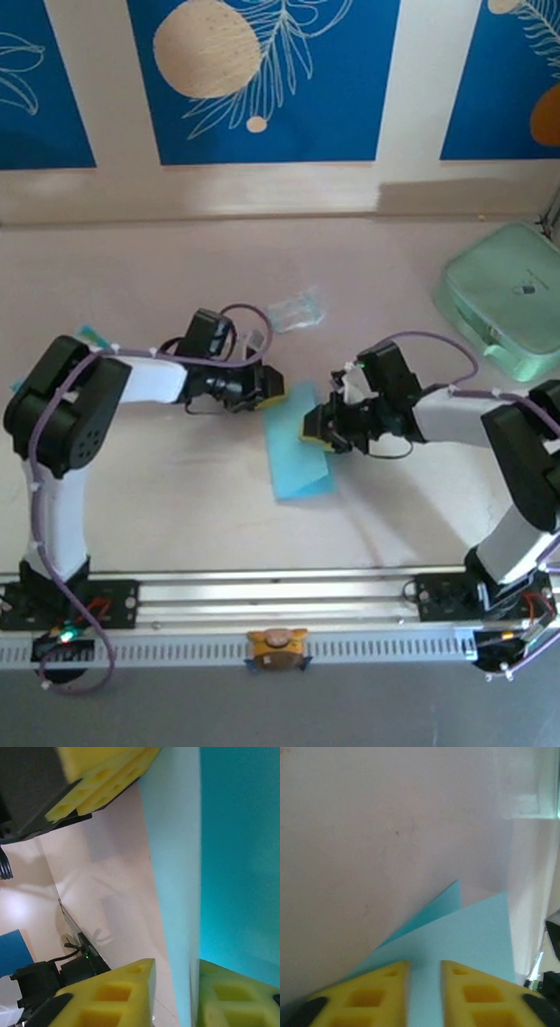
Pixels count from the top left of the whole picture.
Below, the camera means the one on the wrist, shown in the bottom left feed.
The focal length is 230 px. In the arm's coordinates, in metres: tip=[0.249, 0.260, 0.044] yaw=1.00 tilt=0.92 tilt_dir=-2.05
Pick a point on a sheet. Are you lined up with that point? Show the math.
Sheet: pixel (264, 863)
Going straight down, the gripper lands at: (227, 935)
Offset right in the picture ≈ 0.011 m
Offset up in the picture ≈ 0.043 m
Picture right, in the arm's axes = (cos(yaw), sin(yaw)) = (cos(1.00), sin(1.00)) = (0.540, 0.841)
Picture up, in the arm's axes = (-sin(yaw), cos(yaw)) = (-0.841, 0.540)
Move = offset right × picture right + offset up × picture up = 0.011 × (0.540, 0.841) + 0.043 × (-0.841, 0.540) = (-0.030, 0.032) m
New position = tip + move = (0.249, 0.260) + (-0.030, 0.032) = (0.219, 0.292) m
Distance to move = √((-0.030)² + 0.032²) = 0.044 m
Lined up (within 0.02 m)? 0.044 ≥ 0.02, so no
